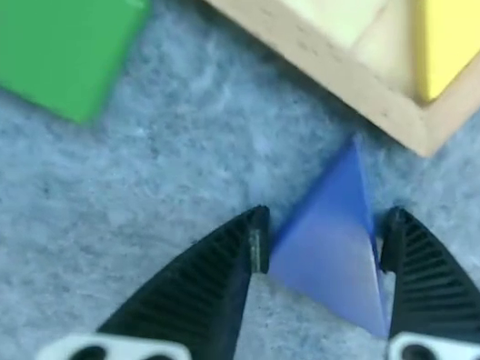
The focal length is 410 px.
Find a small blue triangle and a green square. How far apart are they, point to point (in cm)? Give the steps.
Small blue triangle: pixel (324, 257), depth ≈ 11.3 cm
Green square: pixel (69, 19), depth ≈ 8.7 cm
Difference across the image ≈ 8.0 cm
Depth difference = 11.3 − 8.7 = 2.6 cm
Straight-line distance = √(difference across the image² + depth difference²) = √(8.0² + 2.6²) = 8.4 cm
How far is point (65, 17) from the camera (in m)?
0.09
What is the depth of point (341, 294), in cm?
11.7
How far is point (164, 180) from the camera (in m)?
0.11
